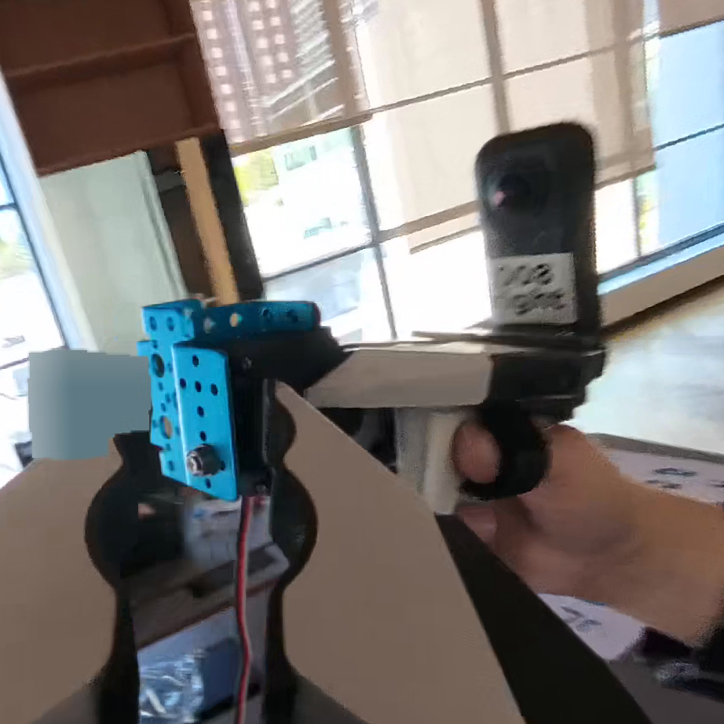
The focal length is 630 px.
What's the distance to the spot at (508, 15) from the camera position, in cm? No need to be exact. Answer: 490 cm
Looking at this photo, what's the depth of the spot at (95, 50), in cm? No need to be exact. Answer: 307 cm
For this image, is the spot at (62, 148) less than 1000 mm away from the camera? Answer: No
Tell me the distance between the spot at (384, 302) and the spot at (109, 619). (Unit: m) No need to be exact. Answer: 4.57 m
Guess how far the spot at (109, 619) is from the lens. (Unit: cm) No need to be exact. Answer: 7 cm
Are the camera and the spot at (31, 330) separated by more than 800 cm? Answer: No
